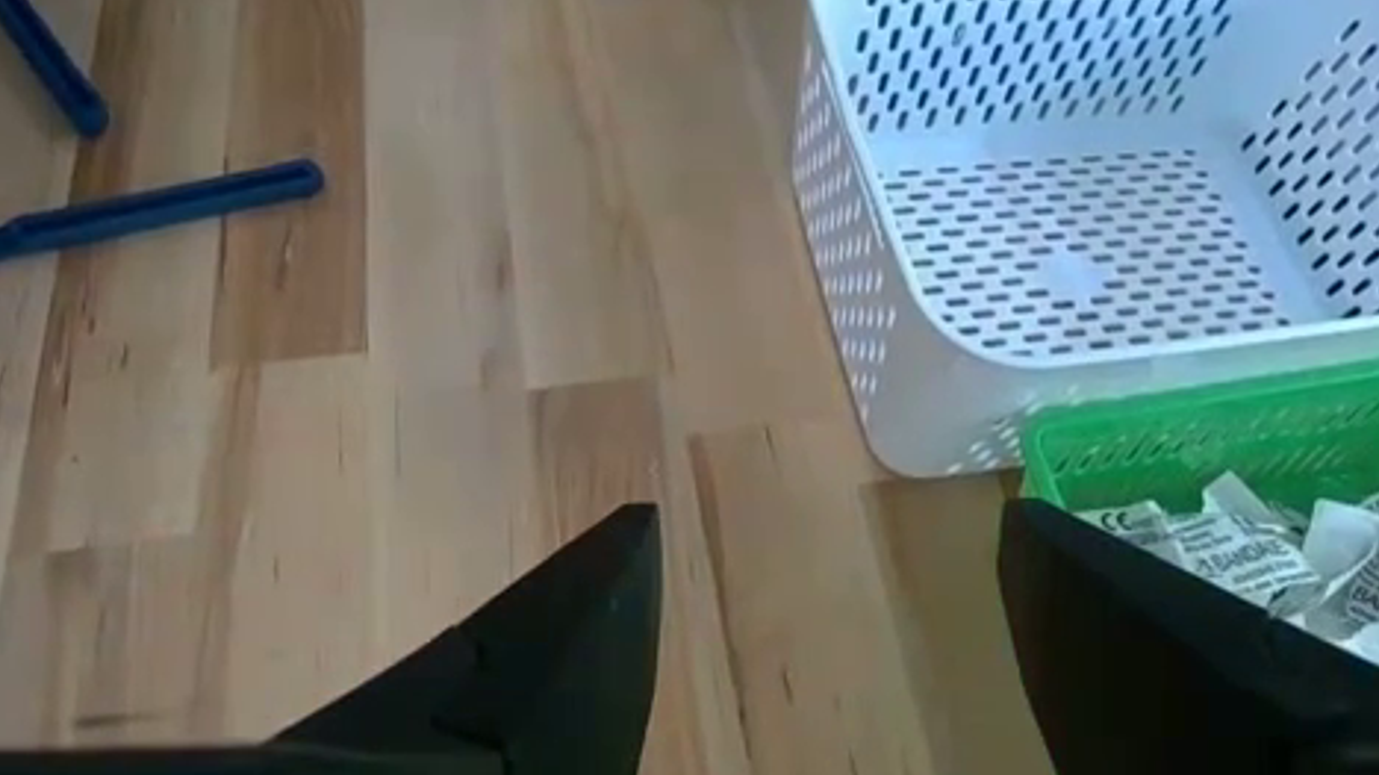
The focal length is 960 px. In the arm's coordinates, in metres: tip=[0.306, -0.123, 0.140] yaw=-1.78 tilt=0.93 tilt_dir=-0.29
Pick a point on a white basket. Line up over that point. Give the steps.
White basket: pixel (1144, 190)
Where the gripper would land: (730, 772)
Error right in the image ~ 0.148 m
Error up in the image ~ 0.200 m
Image right, in the arm's axes = (cos(yaw), sin(yaw)) = (cos(-1.78), sin(-1.78)) = (-0.208, -0.978)
Image up, in the arm's axes = (-sin(yaw), cos(yaw)) = (0.978, -0.208)
Move = error right * image right + error up * image up = 0.148 * (-0.208, -0.978) + 0.200 * (0.978, -0.208) = (0.165, -0.186) m
New position = tip + move = (0.306, -0.123) + (0.165, -0.186) = (0.471, -0.309) m
Length of the move = sqrt(0.165**2 + (-0.186)**2) = 0.249 m
Already lined up (within 0.02 m)? 0.249 >= 0.02, so no
